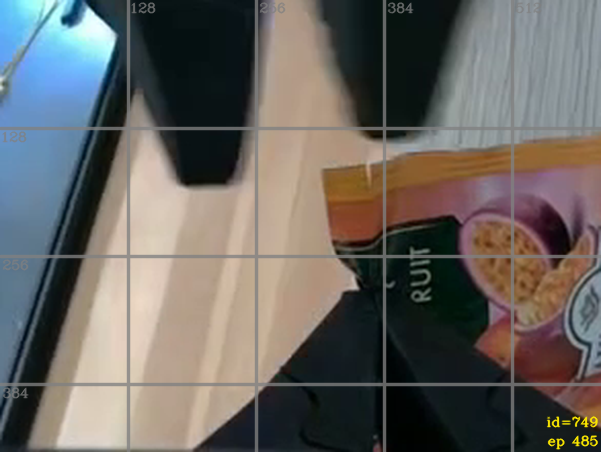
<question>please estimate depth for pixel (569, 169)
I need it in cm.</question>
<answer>11.2</answer>
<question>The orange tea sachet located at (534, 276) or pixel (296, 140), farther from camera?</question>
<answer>pixel (296, 140)</answer>
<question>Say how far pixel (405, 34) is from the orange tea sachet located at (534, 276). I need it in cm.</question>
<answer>5.8</answer>
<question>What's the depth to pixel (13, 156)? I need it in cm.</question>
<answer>252.9</answer>
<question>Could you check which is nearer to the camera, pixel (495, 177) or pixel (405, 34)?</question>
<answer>pixel (405, 34)</answer>
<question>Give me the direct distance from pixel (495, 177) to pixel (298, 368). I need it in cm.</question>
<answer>5.2</answer>
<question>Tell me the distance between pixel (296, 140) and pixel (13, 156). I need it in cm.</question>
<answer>239.2</answer>
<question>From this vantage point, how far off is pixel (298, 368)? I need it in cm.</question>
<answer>7.6</answer>
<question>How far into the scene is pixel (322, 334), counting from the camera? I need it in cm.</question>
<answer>8.7</answer>
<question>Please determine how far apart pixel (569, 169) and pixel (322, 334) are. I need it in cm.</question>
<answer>5.5</answer>
